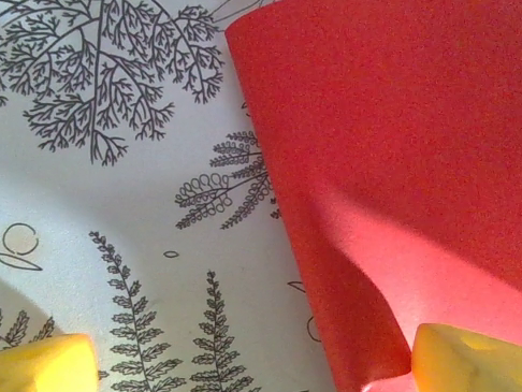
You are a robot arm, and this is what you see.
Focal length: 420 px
**Question:** How far should you strafe to line up with the paper located at (412, 153)?
**Answer:** 4.0 cm right or so.

**Question:** What's the along-axis gap between the gripper tips and the paper located at (412, 153)?
**Answer:** 2.8 cm along the approach axis.

